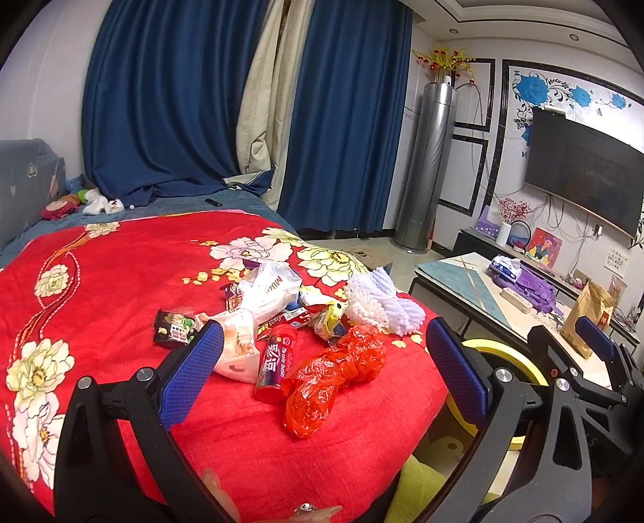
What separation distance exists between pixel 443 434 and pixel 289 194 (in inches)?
73.86

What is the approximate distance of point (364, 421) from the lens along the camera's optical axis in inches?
7.88

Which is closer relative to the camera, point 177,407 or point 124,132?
point 177,407

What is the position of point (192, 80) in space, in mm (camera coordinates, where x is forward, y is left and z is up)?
(1169, 852, 1164)

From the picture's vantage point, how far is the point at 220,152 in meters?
1.496

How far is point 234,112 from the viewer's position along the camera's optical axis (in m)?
1.395

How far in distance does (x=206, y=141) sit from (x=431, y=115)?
2.032m

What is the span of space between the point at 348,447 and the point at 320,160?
6.514 ft

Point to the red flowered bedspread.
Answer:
(101, 282)

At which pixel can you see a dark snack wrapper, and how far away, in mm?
[175, 328], 238 mm

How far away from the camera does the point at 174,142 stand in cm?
130.9

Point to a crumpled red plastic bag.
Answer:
(334, 370)

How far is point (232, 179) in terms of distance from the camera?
1.533 metres

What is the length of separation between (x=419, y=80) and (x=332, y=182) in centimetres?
159.0

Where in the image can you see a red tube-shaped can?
[276, 364]

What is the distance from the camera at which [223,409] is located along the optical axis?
0.184 metres

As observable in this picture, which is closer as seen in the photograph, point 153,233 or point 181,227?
point 153,233

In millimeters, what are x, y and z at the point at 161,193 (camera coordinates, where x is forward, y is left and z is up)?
(1211, 948, 373)

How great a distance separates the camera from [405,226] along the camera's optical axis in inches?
96.51

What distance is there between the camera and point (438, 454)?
1.009 feet

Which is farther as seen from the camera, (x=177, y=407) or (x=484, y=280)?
(x=484, y=280)

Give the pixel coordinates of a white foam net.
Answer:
(382, 304)
